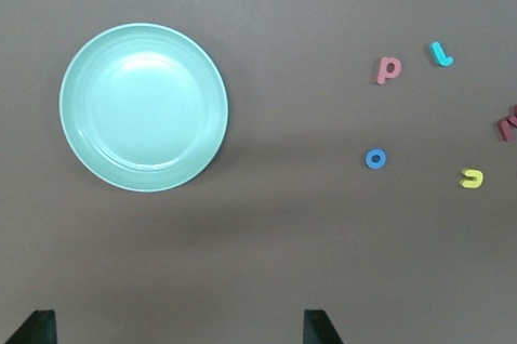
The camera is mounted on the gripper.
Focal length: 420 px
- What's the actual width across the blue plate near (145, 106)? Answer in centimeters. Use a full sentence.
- The width across the blue plate near (145, 106) works out to 19.7 cm.
